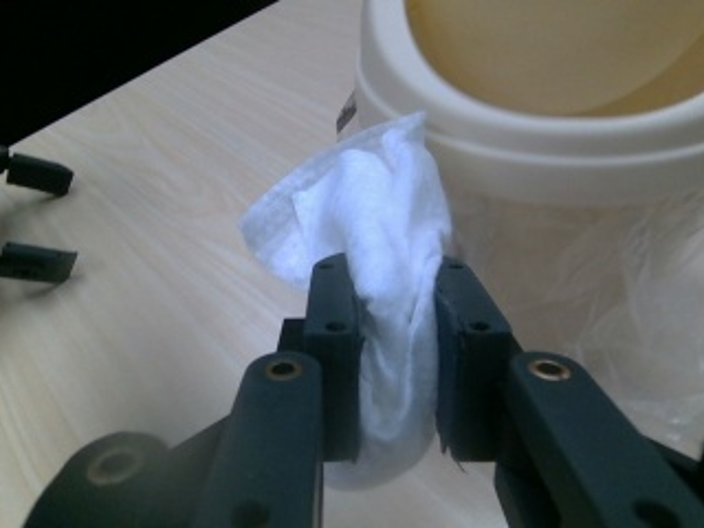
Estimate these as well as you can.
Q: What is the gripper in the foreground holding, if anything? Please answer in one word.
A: Cloth
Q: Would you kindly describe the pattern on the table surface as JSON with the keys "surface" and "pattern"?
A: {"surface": "table", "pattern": "light wood grain"}
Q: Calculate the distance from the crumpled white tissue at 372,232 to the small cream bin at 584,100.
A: Straight line: 12 cm.
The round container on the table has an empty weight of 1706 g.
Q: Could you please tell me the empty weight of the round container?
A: 1706 g
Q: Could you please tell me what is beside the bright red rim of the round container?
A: The round container's rim is actually cream-white rather than red, and a pale, crumpled piece of material is beside it.
